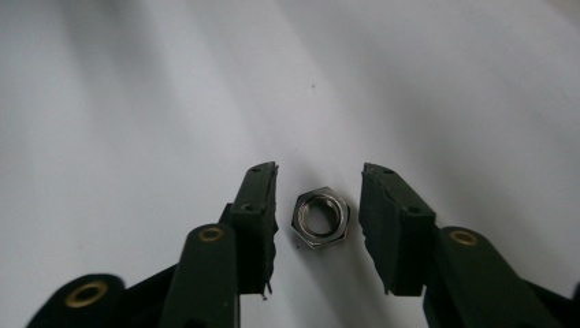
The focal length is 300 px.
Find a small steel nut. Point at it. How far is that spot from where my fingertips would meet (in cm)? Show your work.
Where the fingertips would meet: pixel (313, 181), depth ≈ 11.2 cm
Small steel nut: pixel (320, 197), depth ≈ 11.2 cm
Ahead = object depth - fingertip depth = 11.2 - 11.2 = 0.0 cm
Right of the fingertips ≈ 0.3 cm
Down from the fingertips ≈ 0.6 cm
Total distance = sqrt(ahead^2 + right^2 + down^2) = sqrt(0.0^2 + 0.3^2 + 0.6^2) = 0.7 cm
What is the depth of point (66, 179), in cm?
14.4
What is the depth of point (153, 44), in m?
0.16
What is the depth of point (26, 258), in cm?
13.4
